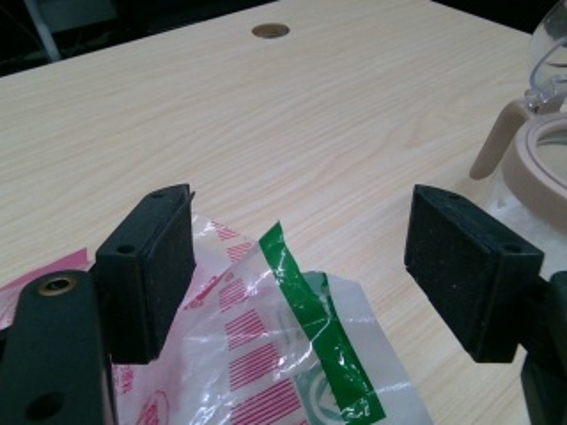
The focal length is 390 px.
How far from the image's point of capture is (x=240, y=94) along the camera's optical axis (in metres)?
0.392

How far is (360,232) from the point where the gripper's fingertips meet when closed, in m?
0.162

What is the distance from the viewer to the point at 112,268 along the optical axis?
7.2cm

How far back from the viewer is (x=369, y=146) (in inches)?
13.11

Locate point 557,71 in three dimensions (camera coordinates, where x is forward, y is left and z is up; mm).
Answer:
(189, -134, 69)

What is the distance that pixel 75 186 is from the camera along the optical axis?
11.78 inches

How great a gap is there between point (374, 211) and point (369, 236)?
0.95 inches

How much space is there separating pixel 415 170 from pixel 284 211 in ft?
0.377

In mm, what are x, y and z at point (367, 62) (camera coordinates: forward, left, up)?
(439, -96, 171)

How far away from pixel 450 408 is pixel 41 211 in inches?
11.57

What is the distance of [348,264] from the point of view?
0.815 feet

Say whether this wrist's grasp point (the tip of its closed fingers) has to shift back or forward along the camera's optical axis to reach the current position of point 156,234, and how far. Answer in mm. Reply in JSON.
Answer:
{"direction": "back", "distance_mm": 31}

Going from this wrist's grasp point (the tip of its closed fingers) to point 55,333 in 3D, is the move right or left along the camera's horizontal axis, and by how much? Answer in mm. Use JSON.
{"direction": "left", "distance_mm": 43}

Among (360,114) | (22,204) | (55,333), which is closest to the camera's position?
(55,333)

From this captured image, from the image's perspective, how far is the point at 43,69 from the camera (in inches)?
17.09

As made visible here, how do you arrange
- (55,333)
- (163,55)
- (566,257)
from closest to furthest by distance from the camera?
(55,333) < (566,257) < (163,55)

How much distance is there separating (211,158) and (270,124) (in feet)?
0.224

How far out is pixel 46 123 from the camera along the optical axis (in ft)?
1.184

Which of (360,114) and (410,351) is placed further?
(360,114)

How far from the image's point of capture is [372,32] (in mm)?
497

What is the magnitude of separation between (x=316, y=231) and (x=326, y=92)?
0.613ft

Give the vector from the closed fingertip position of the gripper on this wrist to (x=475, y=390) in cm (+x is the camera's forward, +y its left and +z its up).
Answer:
(8.5, -9.0, -8.9)

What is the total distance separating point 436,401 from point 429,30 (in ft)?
1.523

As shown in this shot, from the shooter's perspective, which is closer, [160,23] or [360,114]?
[360,114]

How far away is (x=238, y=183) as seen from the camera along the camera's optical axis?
301mm

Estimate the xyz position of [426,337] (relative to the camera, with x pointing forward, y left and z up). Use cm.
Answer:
(21.5, -7.9, -7.0)

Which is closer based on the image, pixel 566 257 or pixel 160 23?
pixel 566 257
